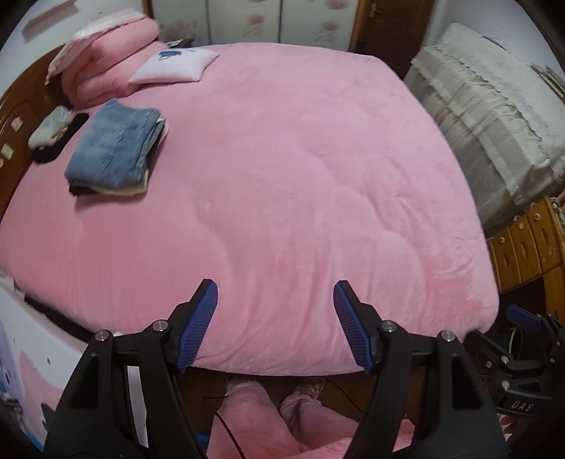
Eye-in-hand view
Range to the point at 256,134?

653 millimetres

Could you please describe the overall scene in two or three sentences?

The photo looks down on a bedroom with a large bed covered by a pink sheet, with folded fabric and bedding gathered towards the upper left. Black gripper parts show along the bottom edge, and someone's legs in pink trousers are visible below the bed. A pale, lacy cover is draped over something on the right, and a dark wooden door and light-coloured panels are at the back.

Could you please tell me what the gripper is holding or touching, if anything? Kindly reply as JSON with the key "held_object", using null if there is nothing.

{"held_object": null}

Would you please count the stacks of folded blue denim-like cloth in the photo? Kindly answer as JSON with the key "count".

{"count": 1}

How far back from the lens is the pink bed at 300,176?

567 millimetres

